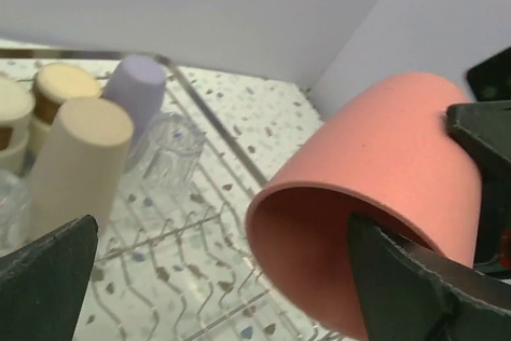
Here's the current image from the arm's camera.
If image x increased to the left instead, would the x of the beige tumbler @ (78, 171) minus the x of the salmon-pink cup be positive or negative?
=> Positive
If the beige tumbler and the salmon-pink cup swapped places, would the beige tumbler look bigger to the camera afterward?
=> Yes
If something were placed exactly halfway between the salmon-pink cup and the beige tumbler, would it appear to the left of the salmon-pink cup?
=> Yes
Suppose both were swapped for identical balls at the same spots. Which ball would appear larger, the beige tumbler or the salmon-pink cup?
=> The salmon-pink cup
